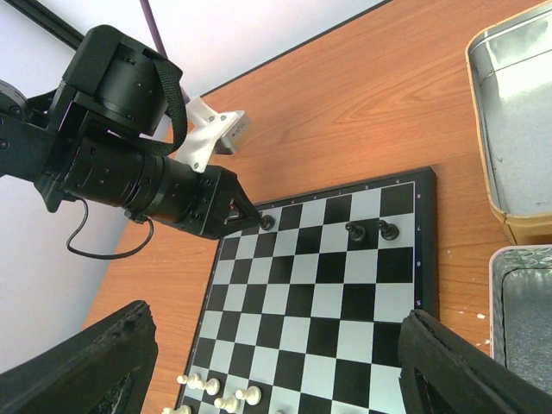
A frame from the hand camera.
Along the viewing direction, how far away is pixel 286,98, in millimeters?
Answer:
544 mm or so.
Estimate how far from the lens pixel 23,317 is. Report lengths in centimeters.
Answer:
Around 62.9 cm.
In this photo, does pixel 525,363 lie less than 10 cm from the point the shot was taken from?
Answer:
No.
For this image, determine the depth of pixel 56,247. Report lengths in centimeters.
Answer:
I'd estimate 68.1 cm.
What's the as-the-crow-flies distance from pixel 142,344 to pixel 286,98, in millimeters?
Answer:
Just about 506 mm.
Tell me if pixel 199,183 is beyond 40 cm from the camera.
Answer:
No.
